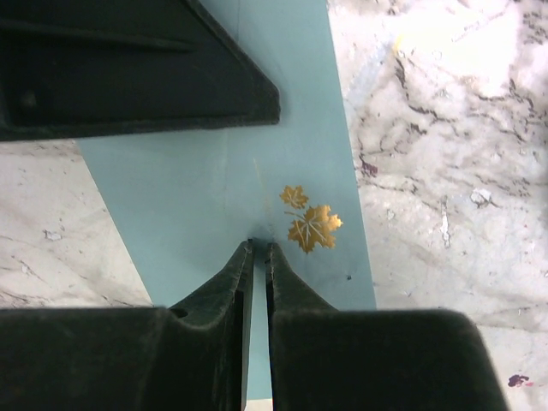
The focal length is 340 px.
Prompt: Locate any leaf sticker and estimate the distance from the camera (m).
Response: (x=310, y=223), 0.143 metres

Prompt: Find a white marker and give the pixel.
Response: white marker not visible

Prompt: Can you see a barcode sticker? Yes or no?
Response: no

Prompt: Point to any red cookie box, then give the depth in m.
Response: not in this picture

